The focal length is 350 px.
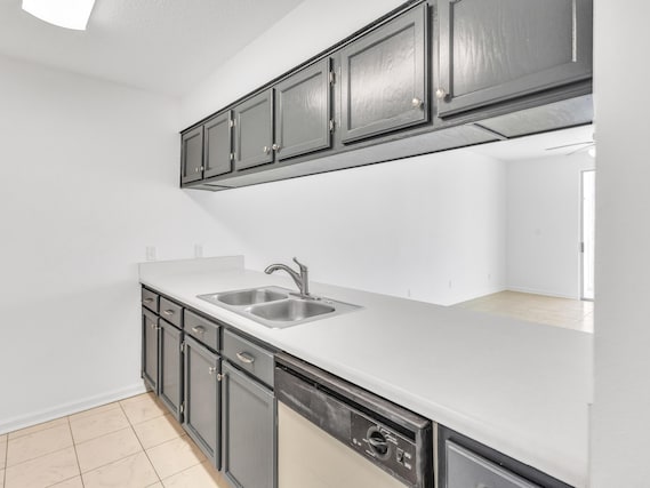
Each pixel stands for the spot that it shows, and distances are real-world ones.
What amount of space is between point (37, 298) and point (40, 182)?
0.79 meters

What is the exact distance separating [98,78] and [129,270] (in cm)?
143

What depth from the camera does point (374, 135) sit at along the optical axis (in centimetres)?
138

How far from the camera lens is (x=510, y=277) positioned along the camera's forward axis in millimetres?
6969

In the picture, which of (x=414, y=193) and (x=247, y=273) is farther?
(x=414, y=193)

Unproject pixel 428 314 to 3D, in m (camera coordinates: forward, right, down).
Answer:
(1.58, 0.45, 0.31)

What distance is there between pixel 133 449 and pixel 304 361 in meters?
1.59

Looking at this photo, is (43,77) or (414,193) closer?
(43,77)

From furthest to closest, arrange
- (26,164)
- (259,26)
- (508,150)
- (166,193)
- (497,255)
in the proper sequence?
(497,255) > (508,150) > (166,193) > (26,164) > (259,26)

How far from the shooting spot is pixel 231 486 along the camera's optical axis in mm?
1584

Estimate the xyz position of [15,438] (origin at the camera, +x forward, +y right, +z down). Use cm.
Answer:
(214, -195, 123)

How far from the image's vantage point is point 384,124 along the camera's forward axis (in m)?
1.33

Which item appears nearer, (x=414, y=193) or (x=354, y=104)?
(x=354, y=104)

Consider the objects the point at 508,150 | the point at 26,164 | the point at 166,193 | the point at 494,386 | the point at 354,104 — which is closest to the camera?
the point at 494,386

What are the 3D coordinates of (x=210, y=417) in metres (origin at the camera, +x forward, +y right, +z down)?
(1.75, -0.58, 0.87)

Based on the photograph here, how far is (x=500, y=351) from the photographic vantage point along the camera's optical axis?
1.13 m

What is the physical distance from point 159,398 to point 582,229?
6763 millimetres

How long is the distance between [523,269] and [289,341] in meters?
6.73

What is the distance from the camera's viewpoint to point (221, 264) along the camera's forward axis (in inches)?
120

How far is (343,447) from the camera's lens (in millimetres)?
1015

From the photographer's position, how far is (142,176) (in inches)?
107

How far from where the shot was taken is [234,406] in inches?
61.0

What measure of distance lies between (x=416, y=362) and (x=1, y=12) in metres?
2.52
